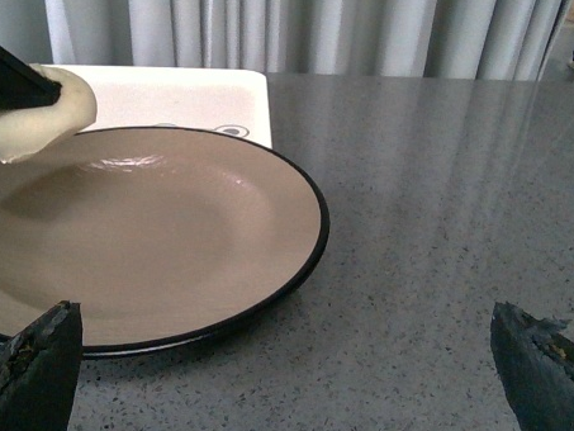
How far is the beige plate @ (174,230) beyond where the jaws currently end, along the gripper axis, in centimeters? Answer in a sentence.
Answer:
Measured along the approach axis, the fingertips are short of the beige plate @ (174,230) by 19.6 cm.
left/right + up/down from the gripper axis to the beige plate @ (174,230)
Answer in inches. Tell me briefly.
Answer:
You'd move 1.9 in left and 4.2 in down.
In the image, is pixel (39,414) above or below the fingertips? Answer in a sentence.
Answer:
Pixel (39,414) appears below the fingertips in the image.
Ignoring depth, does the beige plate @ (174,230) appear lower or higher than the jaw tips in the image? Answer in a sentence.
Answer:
In the image, the beige plate @ (174,230) appears higher than the jaw tips.
